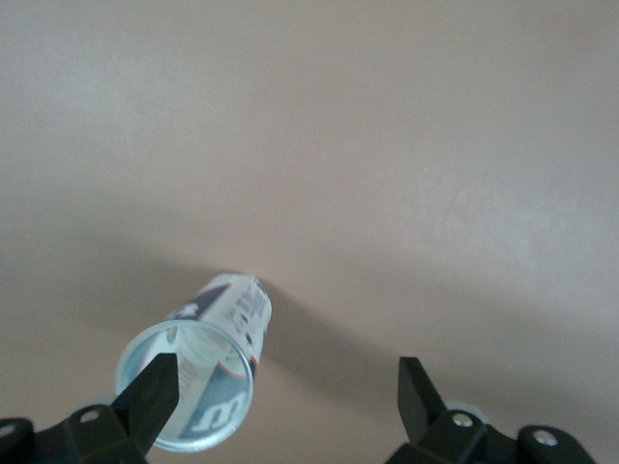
lateral delta fingertips to the can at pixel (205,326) 59 millimetres to the left.
